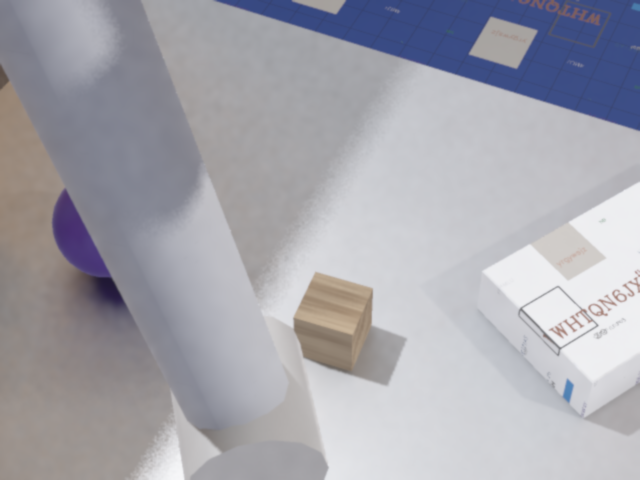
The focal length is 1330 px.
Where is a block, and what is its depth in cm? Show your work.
Pixel: (333, 320)
Edge pixels: (320, 361), (344, 280)
Size in the image = √((344 - 320)² + (361 - 280)²) = 84 px
Real size ≈ 5.0 cm
Depth = focal length × real size / size in the image = 1330 × 5.0 / 84 = 79.2 cm
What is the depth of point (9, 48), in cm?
37.0
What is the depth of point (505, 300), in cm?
77.6
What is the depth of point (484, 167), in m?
0.888
